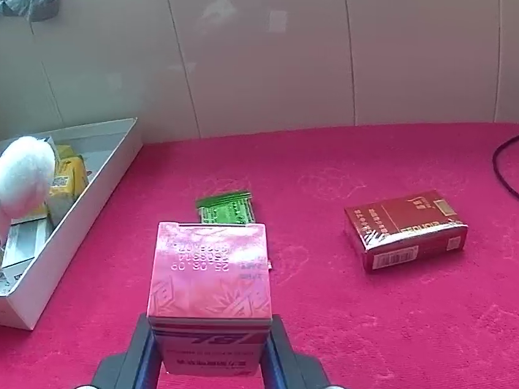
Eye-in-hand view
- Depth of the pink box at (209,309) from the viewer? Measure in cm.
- 9.7 cm.
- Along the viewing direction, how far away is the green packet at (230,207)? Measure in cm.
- 32.3 cm.
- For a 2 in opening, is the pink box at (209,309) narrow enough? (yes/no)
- Yes.
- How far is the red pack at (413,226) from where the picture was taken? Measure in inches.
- 9.4 in.
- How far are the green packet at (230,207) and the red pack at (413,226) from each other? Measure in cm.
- 15.3 cm.
